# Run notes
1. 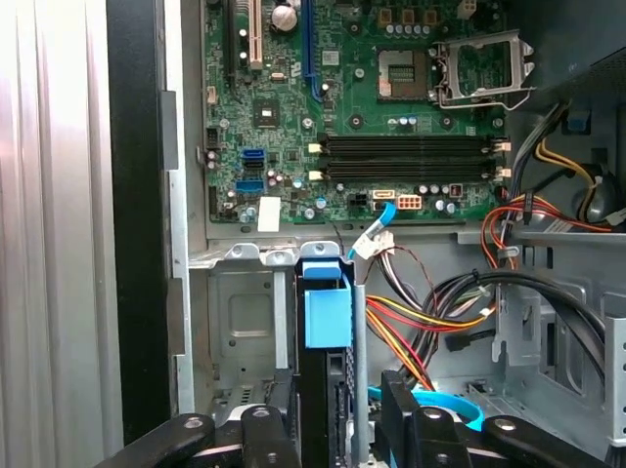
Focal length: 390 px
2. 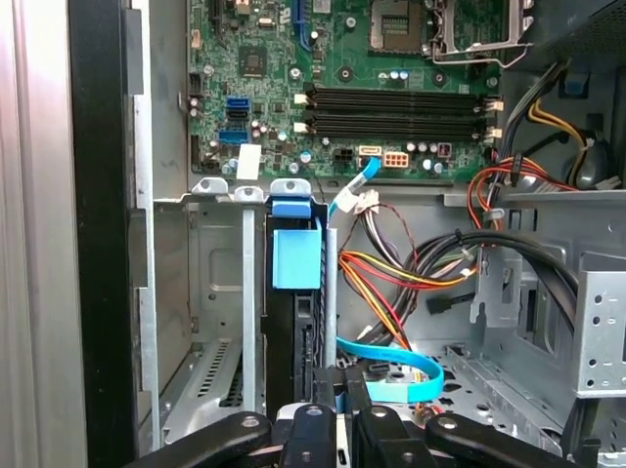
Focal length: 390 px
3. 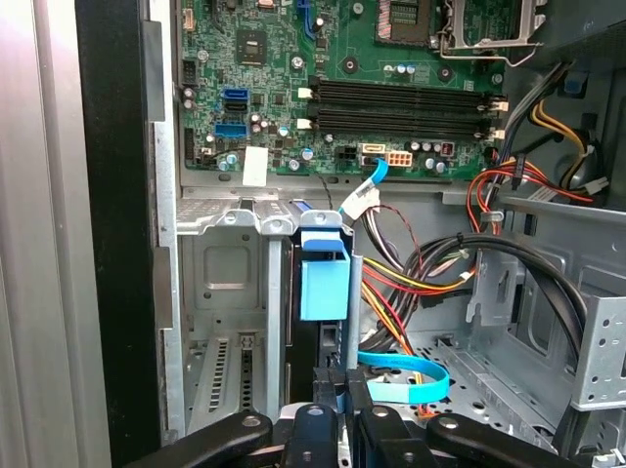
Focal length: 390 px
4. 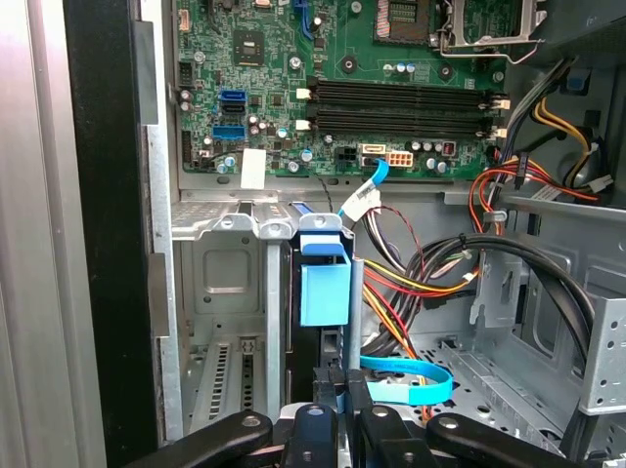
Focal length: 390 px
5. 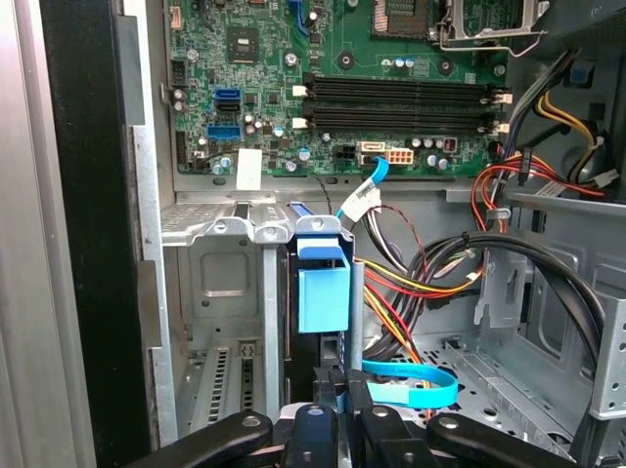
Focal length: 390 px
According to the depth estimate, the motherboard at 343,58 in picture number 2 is 30 cm from the camera.
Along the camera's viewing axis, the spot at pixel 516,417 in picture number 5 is 24 cm out.
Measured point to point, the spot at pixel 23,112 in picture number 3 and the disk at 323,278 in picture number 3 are 26 cm apart.
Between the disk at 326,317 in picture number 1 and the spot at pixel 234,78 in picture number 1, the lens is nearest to the disk at 326,317 in picture number 1.
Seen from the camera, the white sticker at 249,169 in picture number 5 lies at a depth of 22 cm.
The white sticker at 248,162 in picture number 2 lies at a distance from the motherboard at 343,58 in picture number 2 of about 13 cm.
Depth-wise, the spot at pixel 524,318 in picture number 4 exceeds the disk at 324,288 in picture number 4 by 19 cm.
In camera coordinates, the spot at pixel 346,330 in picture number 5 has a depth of 16 cm.
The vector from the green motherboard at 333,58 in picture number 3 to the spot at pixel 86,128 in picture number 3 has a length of 20 cm.
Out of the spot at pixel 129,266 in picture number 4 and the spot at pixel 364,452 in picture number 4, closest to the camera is the spot at pixel 364,452 in picture number 4.
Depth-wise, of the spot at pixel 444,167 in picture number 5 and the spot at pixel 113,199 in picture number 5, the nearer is the spot at pixel 113,199 in picture number 5.
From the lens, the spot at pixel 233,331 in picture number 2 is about 33 cm away.
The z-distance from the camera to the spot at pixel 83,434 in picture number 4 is 32 cm.
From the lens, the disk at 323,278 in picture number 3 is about 16 cm away.
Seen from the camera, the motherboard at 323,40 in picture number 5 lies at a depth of 27 cm.
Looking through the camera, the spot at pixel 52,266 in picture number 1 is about 32 cm away.
